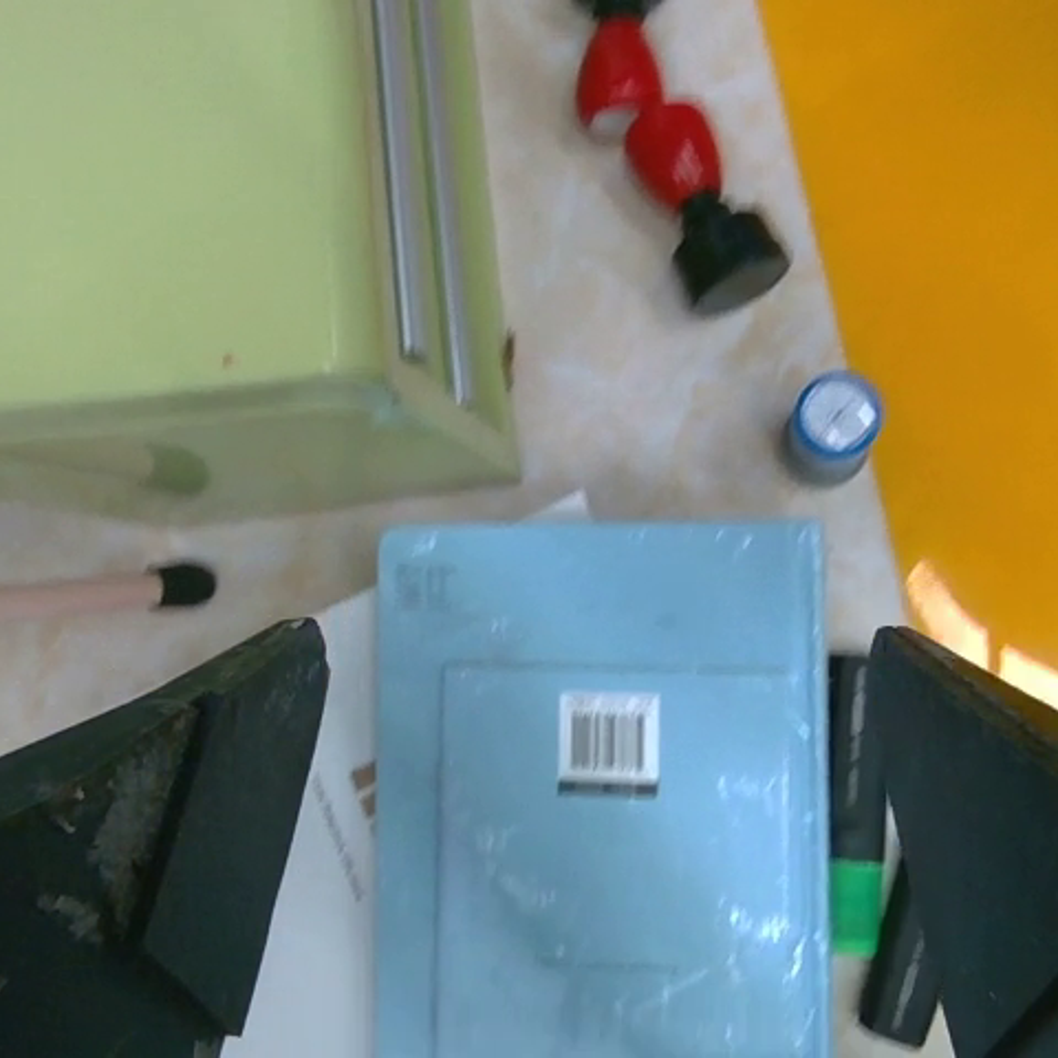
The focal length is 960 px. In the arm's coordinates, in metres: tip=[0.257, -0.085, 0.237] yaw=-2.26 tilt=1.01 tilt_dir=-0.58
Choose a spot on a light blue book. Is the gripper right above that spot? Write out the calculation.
Light blue book: at (596, 838)
Spot straight below the gripper: (677, 655)
Offset right in the picture ≈ -0.027 m
Offset up in the picture ≈ -0.058 m
Picture right, in the arm's axes = (cos(yaw), sin(yaw)) = (cos(-2.26), sin(-2.26)) = (-0.636, -0.772)
Picture up, in the arm's axes = (-sin(yaw), cos(yaw)) = (0.772, -0.636)
Move = offset right · picture right + offset up · picture up = -0.027 · (-0.636, -0.772) + (-0.058) · (0.772, -0.636) = (-0.028, 0.058) m
Target = tip + move = (0.257, -0.085) + (-0.028, 0.058) = (0.229, -0.027) m
Length of the move = √((-0.028)² + 0.058²) = 0.064 m
Lined up (within 0.02 m)? 0.064 ≥ 0.02, so no
